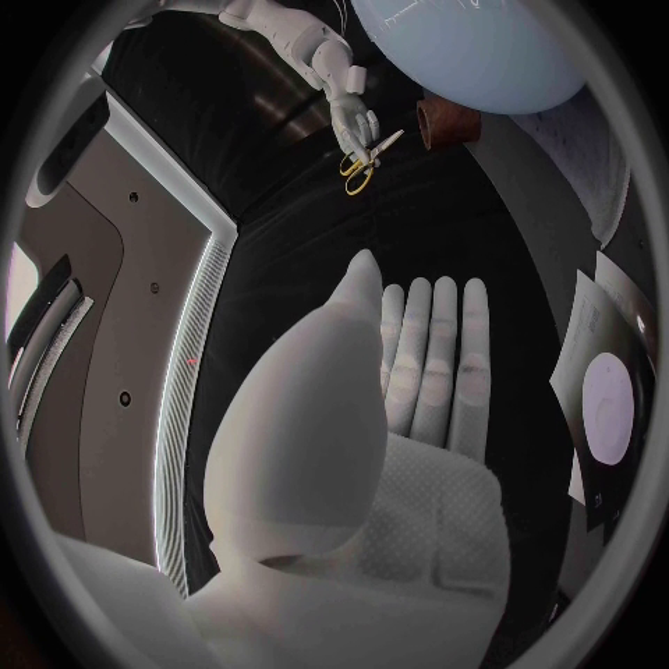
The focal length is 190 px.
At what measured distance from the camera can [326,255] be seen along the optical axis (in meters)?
0.838

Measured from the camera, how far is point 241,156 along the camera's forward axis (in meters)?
1.105

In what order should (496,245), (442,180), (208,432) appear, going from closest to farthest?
1. (496,245)
2. (442,180)
3. (208,432)

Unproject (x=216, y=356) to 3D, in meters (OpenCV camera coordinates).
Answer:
(-0.791, 0.115, 1.097)

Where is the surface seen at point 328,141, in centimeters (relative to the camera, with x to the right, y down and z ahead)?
(-6.1, -105.7, 104.4)

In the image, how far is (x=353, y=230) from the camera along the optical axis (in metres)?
0.798

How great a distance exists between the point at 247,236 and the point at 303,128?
2.581 ft

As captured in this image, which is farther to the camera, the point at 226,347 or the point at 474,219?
the point at 226,347

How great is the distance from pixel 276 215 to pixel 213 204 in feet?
2.331

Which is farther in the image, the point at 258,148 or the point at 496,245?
the point at 258,148

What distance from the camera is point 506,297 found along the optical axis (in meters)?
0.431

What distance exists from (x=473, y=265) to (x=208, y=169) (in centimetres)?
189.2

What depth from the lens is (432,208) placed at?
0.626m

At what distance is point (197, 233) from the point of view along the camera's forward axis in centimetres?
121.2

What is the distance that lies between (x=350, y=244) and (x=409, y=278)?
299 mm

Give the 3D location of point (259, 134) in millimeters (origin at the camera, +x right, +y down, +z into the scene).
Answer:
(-552, -1144, 1003)

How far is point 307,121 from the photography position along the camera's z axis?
0.980 metres

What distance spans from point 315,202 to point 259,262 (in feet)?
1.513

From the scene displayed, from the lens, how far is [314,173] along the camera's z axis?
111.8 centimetres

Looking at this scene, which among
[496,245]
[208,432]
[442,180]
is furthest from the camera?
[208,432]

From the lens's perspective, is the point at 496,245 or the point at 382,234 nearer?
the point at 496,245

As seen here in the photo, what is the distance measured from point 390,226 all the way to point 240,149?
126.8 cm

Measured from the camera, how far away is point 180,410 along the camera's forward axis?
100.9 centimetres
